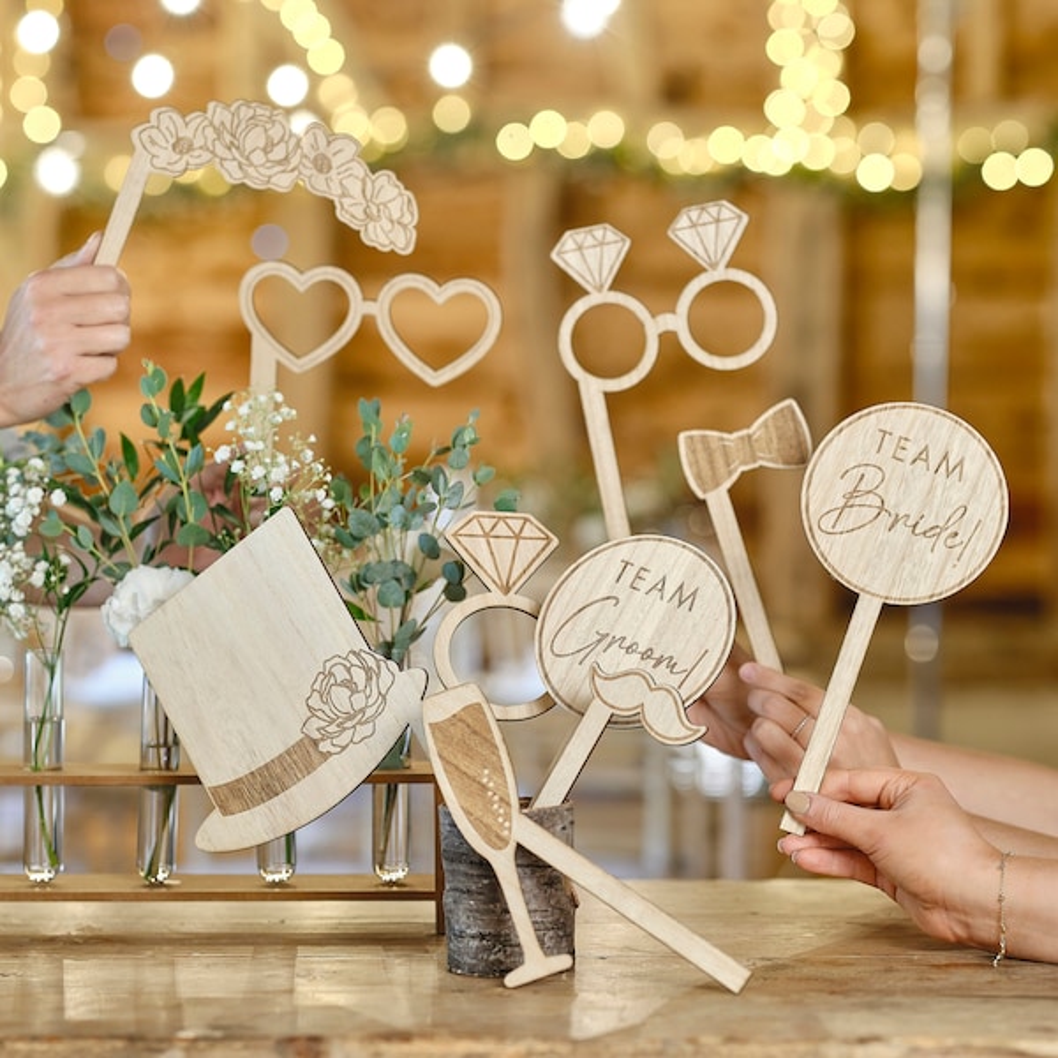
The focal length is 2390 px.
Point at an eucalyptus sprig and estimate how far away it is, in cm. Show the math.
Pixel: (406, 526)
Edge pixels: (381, 653), (409, 420)
Span in pixels = sqrt((409 - 381)**2 + (653 - 420)**2) = 235 px
True span ~ 15.5 cm
Distance from the camera = focal length * true span / span in pixels = 2390 * 15.5 / 235 = 157.6 cm
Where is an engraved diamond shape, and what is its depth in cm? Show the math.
Pixel: (501, 547)
Edge pixels: (445, 535), (549, 554)
Span in pixels = sqrt((549 - 445)**2 + (554 - 535)**2) = 106 px
True span ~ 6.6 cm
Distance from the camera = focal length * true span / span in pixels = 2390 * 6.6 / 106 = 148.8 cm
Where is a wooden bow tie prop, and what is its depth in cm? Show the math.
Pixel: (715, 482)
Edge pixels: (743, 432), (753, 655)
Span in pixels = sqrt((753 - 743)**2 + (655 - 432)**2) = 223 px
True span ~ 14.7 cm
Distance from the camera = focal length * true span / span in pixels = 2390 * 14.7 / 223 = 157.5 cm
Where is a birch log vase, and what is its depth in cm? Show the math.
Pixel: (487, 903)
Edge pixels: (462, 974), (566, 801)
Span in pixels = sqrt((566 - 462)**2 + (974 - 801)**2) = 202 px
True span ~ 12.4 cm
Distance from the camera = focal length * true span / span in pixels = 2390 * 12.4 / 202 = 146.7 cm
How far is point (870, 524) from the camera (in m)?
1.51
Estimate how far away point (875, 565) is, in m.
1.51
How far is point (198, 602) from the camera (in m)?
1.52
